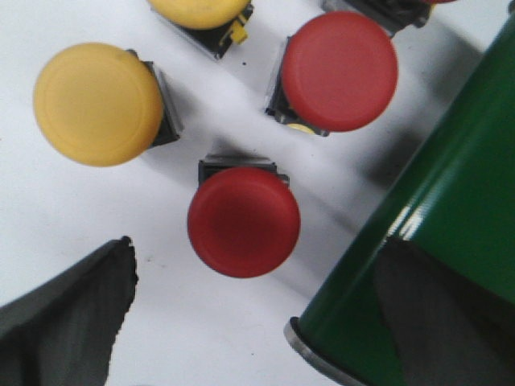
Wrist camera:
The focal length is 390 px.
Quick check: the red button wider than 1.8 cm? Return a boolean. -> True
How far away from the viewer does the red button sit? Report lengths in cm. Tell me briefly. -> Somewhere near 13.0 cm.
